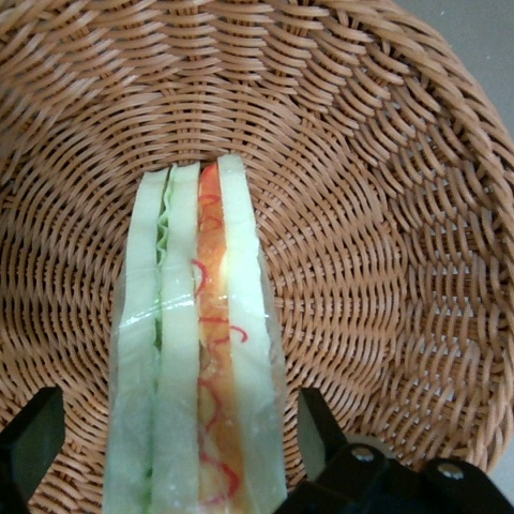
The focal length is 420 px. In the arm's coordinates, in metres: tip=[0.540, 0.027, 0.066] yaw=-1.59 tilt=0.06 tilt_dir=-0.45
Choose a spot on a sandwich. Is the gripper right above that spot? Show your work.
Sandwich: pixel (196, 353)
Going straight down, the gripper lands at: (184, 395)
Offset right in the image ≈ 0.005 m
Offset up in the image ≈ 0.027 m
Image right, in the arm's axes = (cos(yaw), sin(yaw)) = (cos(-1.59), sin(-1.59)) = (-0.019, -1.000)
Image up, in the arm's axes = (-sin(yaw), cos(yaw)) = (1.000, -0.019)
Move = offset right × image right + offset up × image up = 0.005 × (-0.019, -1.000) + 0.027 × (1.000, -0.019) = (0.027, -0.006) m
Goal = tip + move = (0.540, 0.027) + (0.027, -0.006) = (0.567, 0.021) m
Length of the move = √(0.027² + (-0.006)²) = 0.028 m
Lined up (within 0.02 m)? 0.028 ≥ 0.02, so no
